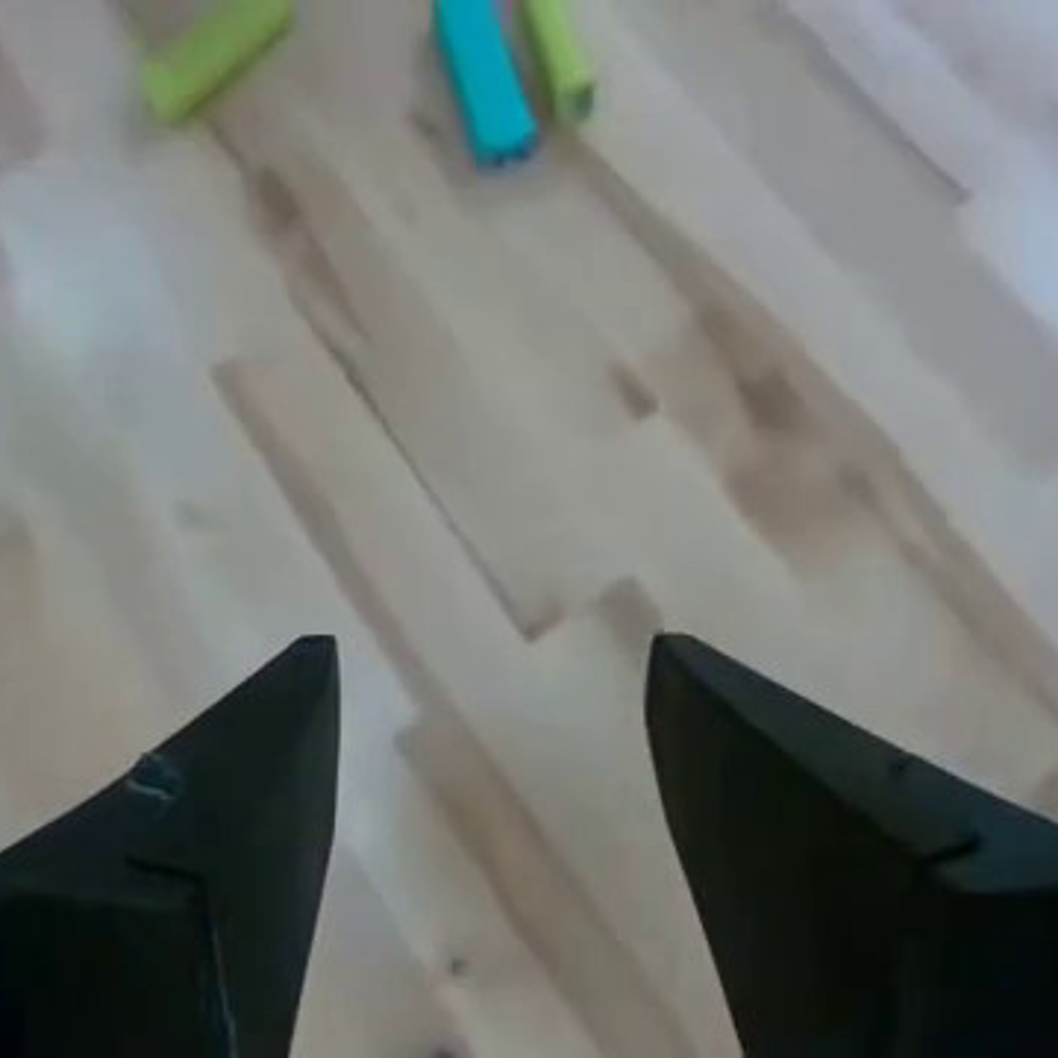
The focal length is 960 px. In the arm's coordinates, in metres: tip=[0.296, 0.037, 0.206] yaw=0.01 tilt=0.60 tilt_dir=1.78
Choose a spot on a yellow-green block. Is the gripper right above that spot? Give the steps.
Yellow-green block: pixel (183, 86)
Spot straight below the gripper: (543, 725)
Error right in the image ≈ -0.139 m
Error up in the image ≈ 0.254 m
Image right, in the arm's axes = (cos(yaw), sin(yaw)) = (cos(0.01), sin(0.01)) = (1.000, 0.010)
Image up, in the arm's axes = (-sin(yaw), cos(yaw)) = (-0.010, 1.000)
Move = error right · image right + error up · image up = -0.139 · (1.000, 0.010) + 0.254 · (-0.010, 1.000) = (-0.142, 0.253) m
Target = tip + move = (0.296, 0.037) + (-0.142, 0.253) = (0.154, 0.290) m
Distance to move = √((-0.142)² + 0.253²) = 0.290 m
Lined up (within 0.02 m)? 0.290 ≥ 0.02, so no
